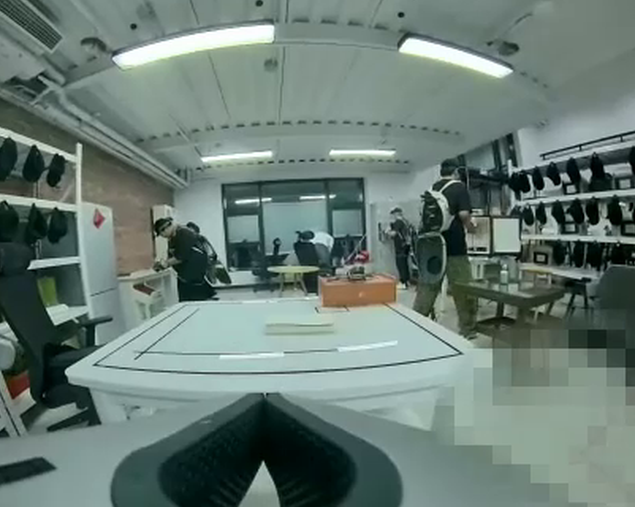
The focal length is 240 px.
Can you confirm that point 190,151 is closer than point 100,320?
No

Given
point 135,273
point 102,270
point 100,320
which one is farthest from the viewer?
point 135,273

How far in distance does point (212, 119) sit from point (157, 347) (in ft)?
11.882

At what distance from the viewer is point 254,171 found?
4.731m

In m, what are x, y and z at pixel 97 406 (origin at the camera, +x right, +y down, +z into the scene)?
(-0.427, 0.305, 0.292)

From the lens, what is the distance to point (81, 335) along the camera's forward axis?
4.478 feet

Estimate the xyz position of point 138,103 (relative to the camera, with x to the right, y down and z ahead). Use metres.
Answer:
(-2.102, -1.942, 2.203)

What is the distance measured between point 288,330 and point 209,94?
10.293ft

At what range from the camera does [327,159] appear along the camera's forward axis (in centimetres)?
499.9

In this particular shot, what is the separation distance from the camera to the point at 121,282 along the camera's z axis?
216.5 cm

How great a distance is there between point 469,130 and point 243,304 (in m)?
4.996

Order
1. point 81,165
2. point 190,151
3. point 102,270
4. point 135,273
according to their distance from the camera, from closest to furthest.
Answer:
1. point 102,270
2. point 81,165
3. point 135,273
4. point 190,151

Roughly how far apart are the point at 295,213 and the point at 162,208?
2643mm

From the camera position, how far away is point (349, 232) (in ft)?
17.146

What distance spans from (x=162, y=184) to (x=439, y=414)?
18.117 feet

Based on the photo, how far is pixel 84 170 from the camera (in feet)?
6.550

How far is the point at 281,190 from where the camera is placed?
192.34 inches

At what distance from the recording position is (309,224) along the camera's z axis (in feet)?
16.548

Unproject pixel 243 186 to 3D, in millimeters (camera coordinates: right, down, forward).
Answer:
(-1493, -1413, 4690)

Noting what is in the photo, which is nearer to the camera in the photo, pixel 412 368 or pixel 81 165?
pixel 412 368

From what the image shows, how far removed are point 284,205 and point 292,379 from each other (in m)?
4.754

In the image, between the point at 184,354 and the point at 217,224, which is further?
the point at 217,224

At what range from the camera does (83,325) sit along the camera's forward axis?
96.9cm
